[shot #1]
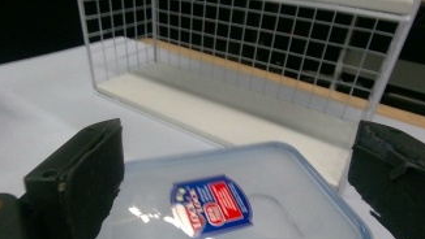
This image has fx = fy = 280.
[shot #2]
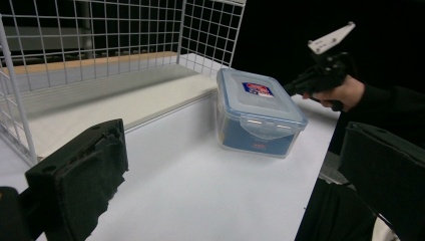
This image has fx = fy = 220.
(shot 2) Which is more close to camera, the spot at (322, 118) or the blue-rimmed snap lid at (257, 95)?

the blue-rimmed snap lid at (257, 95)

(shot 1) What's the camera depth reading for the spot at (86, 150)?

73 mm

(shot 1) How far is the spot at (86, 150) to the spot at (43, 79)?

511 mm

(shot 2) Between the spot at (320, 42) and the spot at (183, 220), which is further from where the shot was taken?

the spot at (320, 42)

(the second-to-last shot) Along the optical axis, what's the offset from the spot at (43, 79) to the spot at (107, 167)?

-419 mm

